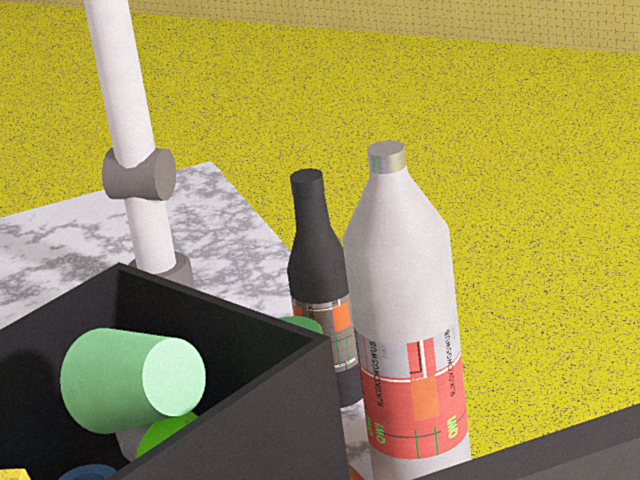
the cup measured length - 0.12 metres.
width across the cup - 0.08 metres.
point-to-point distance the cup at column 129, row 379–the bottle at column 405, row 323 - 0.23 metres.
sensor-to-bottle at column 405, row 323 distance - 1.35 metres.
